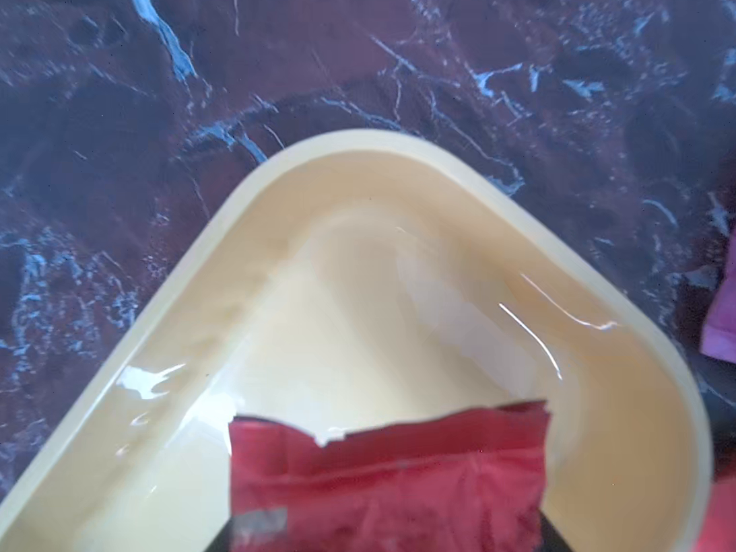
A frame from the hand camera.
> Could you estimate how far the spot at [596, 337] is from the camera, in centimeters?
16.9
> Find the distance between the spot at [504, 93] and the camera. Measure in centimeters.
19.3
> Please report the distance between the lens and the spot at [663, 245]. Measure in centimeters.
19.3
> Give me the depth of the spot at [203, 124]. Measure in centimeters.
19.7
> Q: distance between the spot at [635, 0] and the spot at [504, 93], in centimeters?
6.9
